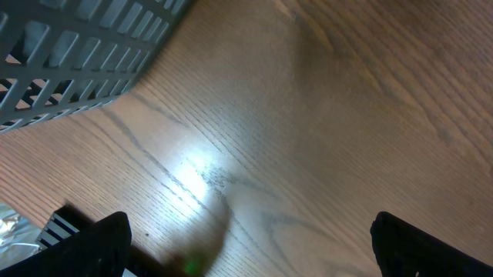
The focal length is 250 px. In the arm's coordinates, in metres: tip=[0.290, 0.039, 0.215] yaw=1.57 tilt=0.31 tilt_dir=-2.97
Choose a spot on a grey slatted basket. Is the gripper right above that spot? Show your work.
Grey slatted basket: pixel (81, 45)
Where the gripper would land: (257, 138)
Error right in the image ≈ -0.117 m
Error up in the image ≈ 0.084 m
Image right, in the arm's axes = (cos(yaw), sin(yaw)) = (cos(1.57), sin(1.57)) = (0.001, 1.000)
Image up, in the arm's axes = (-sin(yaw), cos(yaw)) = (-1.000, 0.001)
Move = error right × image right + error up × image up = -0.117 × (0.001, 1.000) + 0.084 × (-1.000, 0.001) = (-0.084, -0.117) m
New position = tip + move = (0.290, 0.039) + (-0.084, -0.117) = (0.206, -0.078) m
Length of the move = √((-0.084)² + (-0.117)²) = 0.144 m
Lined up (within 0.02 m)? 0.144 ≥ 0.02, so no
